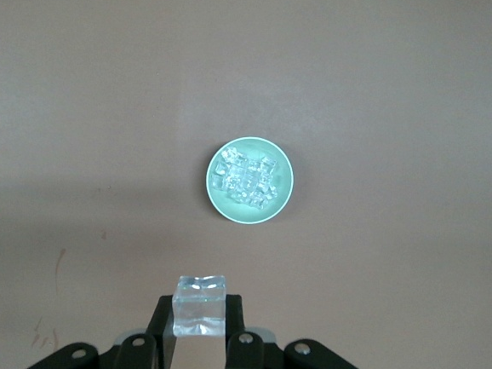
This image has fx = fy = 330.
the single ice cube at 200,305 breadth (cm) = 2.4
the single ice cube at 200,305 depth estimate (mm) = 144
